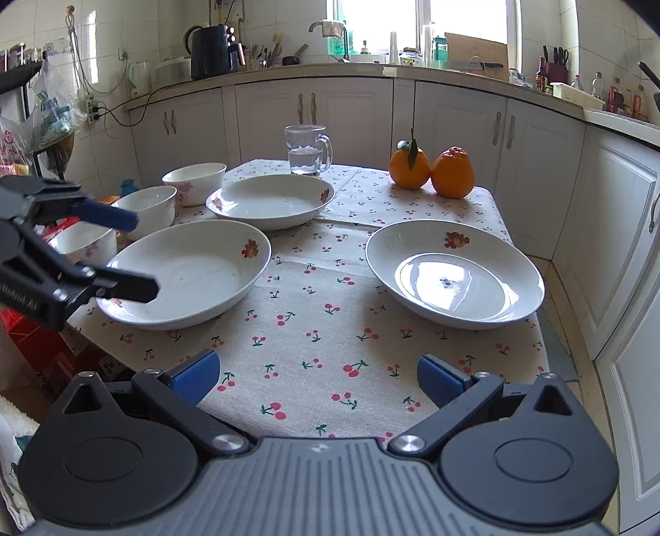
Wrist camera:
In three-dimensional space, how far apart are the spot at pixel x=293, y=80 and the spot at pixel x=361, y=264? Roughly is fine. 118 centimetres
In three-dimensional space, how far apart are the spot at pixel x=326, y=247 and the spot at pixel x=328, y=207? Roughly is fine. 12 centimetres
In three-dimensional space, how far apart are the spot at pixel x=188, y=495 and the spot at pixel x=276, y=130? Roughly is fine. 146 centimetres
